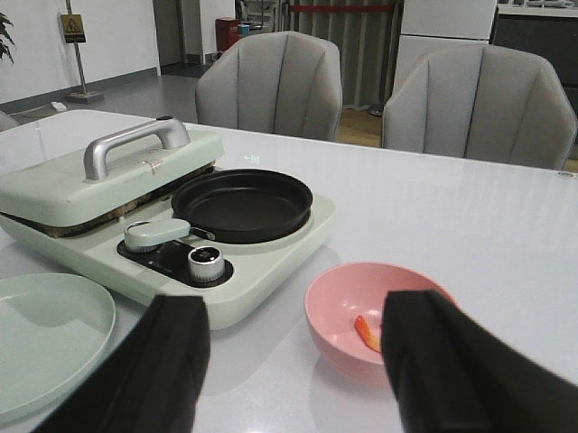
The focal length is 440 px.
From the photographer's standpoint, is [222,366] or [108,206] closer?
[222,366]

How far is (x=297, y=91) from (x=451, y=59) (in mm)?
441

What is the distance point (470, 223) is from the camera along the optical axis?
25.05 inches

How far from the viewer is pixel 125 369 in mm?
79

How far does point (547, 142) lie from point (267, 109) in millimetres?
789

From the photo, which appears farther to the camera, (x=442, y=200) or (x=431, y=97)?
(x=431, y=97)

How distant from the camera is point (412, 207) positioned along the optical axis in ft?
2.230

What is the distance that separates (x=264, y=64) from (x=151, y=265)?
3.621 feet

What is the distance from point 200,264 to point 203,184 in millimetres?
190

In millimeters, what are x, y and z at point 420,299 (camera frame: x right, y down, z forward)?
(32, 22, 105)

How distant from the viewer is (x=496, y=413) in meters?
0.070

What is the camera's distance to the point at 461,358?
8.4cm

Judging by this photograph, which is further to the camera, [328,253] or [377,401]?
[328,253]

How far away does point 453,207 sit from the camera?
680mm

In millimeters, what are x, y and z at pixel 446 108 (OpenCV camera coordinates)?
(441, -269, 1232)

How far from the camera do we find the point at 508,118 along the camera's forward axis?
1175 millimetres

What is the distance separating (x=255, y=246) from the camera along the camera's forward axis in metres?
0.451
